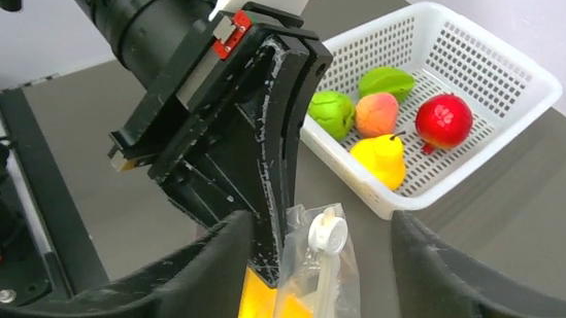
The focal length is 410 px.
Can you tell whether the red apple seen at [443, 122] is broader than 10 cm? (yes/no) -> no
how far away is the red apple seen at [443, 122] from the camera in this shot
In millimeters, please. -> 542 mm
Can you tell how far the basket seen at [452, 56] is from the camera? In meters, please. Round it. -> 0.66 m
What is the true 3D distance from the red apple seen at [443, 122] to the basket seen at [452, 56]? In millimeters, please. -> 180 mm
